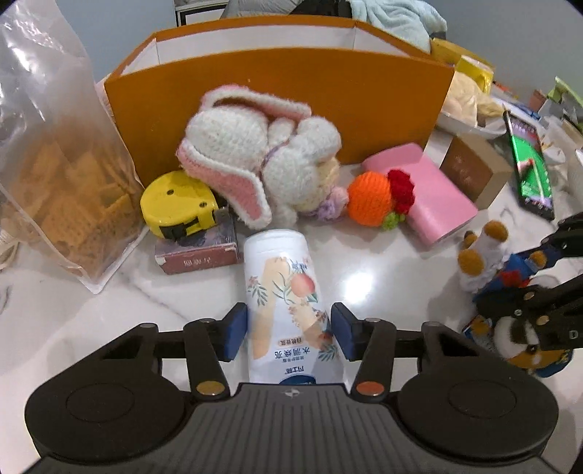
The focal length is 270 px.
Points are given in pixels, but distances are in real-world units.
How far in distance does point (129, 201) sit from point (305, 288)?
142 millimetres

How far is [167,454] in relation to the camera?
0.04 metres

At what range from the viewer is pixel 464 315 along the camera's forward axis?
0.17m

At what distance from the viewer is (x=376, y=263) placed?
19.6cm

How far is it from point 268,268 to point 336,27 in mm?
368

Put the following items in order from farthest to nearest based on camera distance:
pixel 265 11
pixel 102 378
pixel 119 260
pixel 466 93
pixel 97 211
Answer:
pixel 265 11 > pixel 466 93 > pixel 119 260 > pixel 97 211 > pixel 102 378

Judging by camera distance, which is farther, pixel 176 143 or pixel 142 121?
pixel 176 143

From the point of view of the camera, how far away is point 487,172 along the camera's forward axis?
191mm

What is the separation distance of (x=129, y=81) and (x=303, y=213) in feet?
0.53

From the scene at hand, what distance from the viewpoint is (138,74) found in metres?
0.13

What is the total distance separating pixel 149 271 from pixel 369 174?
0.18 meters

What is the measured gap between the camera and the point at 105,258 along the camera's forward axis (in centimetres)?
16.8

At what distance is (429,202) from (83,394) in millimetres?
244

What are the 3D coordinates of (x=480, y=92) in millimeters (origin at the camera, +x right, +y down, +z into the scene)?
(331, -267, 336)

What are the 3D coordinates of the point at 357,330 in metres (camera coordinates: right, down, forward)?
(0.028, 0.036, 0.109)

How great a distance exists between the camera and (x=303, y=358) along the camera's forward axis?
0.425 ft

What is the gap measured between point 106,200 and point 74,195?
1.08 inches

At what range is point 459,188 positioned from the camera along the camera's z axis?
230mm

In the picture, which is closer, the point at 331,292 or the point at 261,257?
the point at 261,257

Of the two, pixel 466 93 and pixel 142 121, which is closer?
pixel 142 121

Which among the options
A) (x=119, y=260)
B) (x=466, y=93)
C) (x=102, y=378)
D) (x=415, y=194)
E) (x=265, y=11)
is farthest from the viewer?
(x=265, y=11)

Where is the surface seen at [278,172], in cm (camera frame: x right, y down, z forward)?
(-0.8, -4.4, 16.1)

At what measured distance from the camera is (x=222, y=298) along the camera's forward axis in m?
0.18
